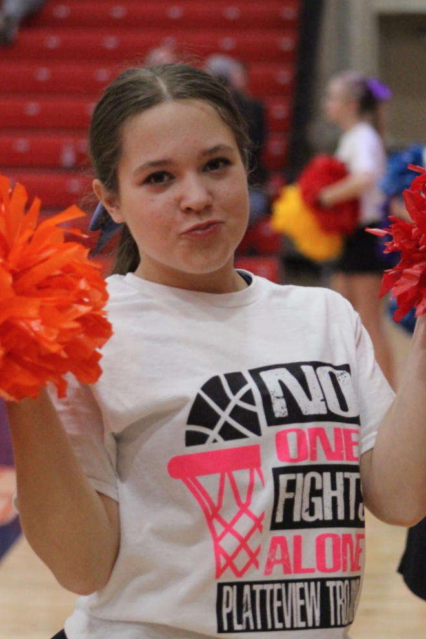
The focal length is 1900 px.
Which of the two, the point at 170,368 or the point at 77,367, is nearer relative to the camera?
the point at 77,367

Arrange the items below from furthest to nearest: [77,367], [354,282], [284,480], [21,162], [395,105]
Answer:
[395,105], [21,162], [354,282], [284,480], [77,367]

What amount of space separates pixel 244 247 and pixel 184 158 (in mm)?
12349

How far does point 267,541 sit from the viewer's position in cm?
222

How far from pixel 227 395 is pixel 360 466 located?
251 mm

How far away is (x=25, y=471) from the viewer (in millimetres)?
2012

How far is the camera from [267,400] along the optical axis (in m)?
2.28

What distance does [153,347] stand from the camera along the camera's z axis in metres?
2.31

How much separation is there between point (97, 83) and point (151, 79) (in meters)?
15.5

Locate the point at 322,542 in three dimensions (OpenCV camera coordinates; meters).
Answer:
(0.13, 0.27, 2.27)

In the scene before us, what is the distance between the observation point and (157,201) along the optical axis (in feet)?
7.40

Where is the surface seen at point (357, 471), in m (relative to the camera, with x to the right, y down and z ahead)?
(0.18, 0.19, 2.36)

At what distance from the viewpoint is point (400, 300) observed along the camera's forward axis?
2086mm

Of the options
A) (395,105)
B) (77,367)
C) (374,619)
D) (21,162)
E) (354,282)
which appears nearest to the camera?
(77,367)

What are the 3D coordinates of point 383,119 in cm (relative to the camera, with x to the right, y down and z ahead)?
(86, -101, 959)

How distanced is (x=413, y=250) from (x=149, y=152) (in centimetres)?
38

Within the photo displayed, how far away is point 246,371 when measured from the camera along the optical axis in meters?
2.32

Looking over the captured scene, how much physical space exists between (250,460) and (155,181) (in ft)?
1.17

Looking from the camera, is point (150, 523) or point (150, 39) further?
point (150, 39)

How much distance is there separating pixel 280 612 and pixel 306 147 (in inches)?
594

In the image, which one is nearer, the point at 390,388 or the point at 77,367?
the point at 77,367

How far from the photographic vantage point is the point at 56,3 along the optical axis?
19475 millimetres

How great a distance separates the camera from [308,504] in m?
2.26
